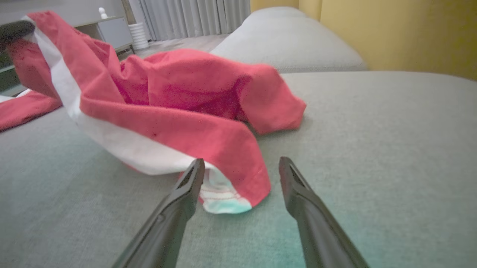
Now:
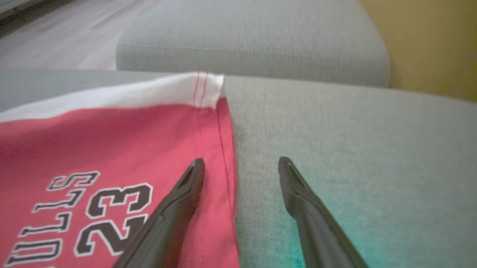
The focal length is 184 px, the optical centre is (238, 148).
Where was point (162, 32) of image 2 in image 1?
hidden
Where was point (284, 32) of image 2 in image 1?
[294, 57]
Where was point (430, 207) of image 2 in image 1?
[369, 88]
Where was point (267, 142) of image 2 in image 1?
[302, 80]
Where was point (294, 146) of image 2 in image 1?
[314, 81]
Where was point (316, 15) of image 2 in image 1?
[311, 48]
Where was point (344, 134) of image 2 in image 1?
[334, 78]
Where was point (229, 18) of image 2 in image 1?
[259, 53]
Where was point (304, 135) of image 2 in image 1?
[317, 79]
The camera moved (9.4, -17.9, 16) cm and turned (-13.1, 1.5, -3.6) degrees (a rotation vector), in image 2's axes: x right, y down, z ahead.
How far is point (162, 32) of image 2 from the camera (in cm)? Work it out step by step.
In image 1: hidden, so can't triangulate
Depth by eye ~ 35.3 cm
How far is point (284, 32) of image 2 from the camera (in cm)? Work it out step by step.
In image 1: (294, 57)
Lens distortion: small
Without the rotation = (294, 57) rotated by (13.1, -1.5, 3.6) degrees = (305, 2)
Disparity in y = 2 - 32 = -30 px
Pixels from centre = 2 - 148 = -146 px
Depth = (focal length * move down - pixels from centre * move ahead) / disparity = (184 * (-17.9) - (-146) * 16) / (-30) = (-3293.6 - (-2336)) / (-30) = -957.6 / (-30) = 31.9 cm
